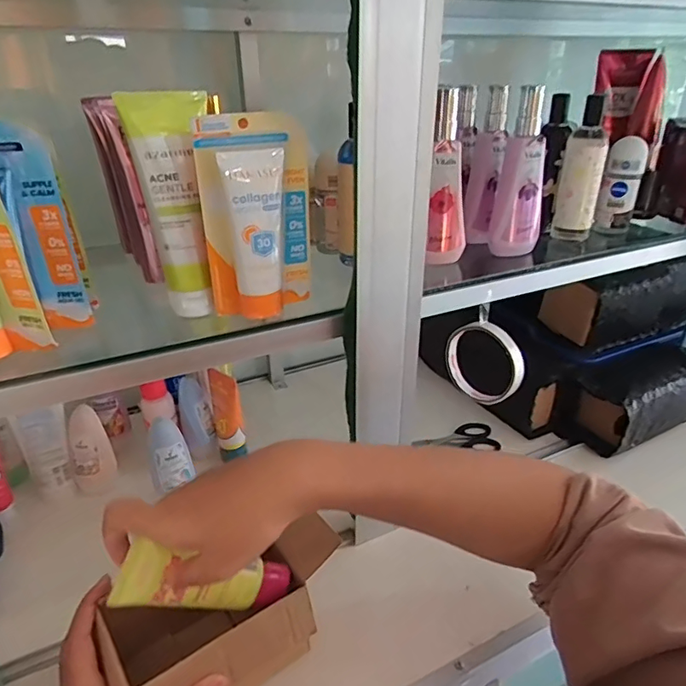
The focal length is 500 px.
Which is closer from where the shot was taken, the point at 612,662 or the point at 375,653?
the point at 612,662

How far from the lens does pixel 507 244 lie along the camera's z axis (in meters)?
0.518

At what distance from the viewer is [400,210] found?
0.363 metres

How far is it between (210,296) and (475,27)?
2.858 feet

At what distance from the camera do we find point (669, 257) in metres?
0.606

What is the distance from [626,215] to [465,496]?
1.383 feet

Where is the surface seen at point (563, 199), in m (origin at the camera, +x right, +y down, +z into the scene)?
(0.241, -0.156, 0.545)

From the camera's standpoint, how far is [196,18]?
1.702 ft

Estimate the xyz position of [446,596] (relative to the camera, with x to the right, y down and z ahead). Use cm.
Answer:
(9.7, 24.0, 47.4)

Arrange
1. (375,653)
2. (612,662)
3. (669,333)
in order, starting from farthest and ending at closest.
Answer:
(669,333) > (375,653) > (612,662)

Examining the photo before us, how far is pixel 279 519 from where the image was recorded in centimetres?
30.8

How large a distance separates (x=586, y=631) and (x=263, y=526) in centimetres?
20.7

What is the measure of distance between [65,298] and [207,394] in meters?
0.237

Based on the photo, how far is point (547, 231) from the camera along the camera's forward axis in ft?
1.892

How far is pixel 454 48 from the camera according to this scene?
0.825m

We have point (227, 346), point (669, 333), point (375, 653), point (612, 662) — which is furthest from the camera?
point (669, 333)

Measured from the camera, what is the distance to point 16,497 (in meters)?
0.559

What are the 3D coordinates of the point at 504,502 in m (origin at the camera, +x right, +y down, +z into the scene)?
(0.109, 0.108, 0.340)

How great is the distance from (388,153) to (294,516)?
244mm

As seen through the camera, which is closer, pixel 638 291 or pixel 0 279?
pixel 0 279

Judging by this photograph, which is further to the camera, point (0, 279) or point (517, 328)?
point (517, 328)

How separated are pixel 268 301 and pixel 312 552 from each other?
0.202 m

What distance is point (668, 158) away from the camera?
1.923 feet
